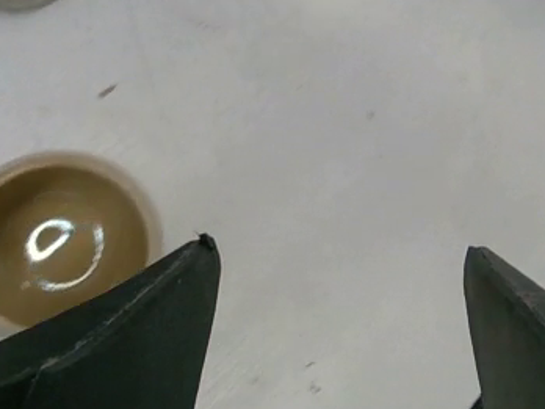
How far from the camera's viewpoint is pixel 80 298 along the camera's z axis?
0.370 metres

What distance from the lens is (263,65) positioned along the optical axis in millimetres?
431

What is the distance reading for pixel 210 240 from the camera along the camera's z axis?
1.254 ft

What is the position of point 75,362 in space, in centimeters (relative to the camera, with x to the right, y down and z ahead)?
(-2.5, 2.0, 8.4)

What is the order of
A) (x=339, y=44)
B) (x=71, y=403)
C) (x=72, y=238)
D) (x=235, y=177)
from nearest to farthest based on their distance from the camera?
(x=71, y=403), (x=72, y=238), (x=235, y=177), (x=339, y=44)

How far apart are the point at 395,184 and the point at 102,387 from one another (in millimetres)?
386

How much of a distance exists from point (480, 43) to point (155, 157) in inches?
11.05

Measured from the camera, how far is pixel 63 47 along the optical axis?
0.391 meters

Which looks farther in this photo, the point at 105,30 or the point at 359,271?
the point at 359,271

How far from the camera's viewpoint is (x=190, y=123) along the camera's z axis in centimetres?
41.2

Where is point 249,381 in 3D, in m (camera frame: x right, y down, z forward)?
(-0.014, 0.116, 0.413)

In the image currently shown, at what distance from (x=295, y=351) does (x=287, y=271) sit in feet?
0.179

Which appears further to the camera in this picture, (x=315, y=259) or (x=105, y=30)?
(x=315, y=259)

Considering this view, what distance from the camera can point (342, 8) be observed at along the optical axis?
0.454 m

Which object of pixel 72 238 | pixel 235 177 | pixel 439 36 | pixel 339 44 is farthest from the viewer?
pixel 439 36

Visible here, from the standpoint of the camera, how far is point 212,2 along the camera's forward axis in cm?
42.3

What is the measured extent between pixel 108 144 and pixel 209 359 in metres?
0.149

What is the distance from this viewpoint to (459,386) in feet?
1.517

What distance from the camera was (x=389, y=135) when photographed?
458 millimetres

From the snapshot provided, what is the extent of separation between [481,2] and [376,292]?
0.259 m

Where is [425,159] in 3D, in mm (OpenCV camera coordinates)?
(119, -35, 467)

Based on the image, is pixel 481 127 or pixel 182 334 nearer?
pixel 182 334

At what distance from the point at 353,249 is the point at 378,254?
21 mm
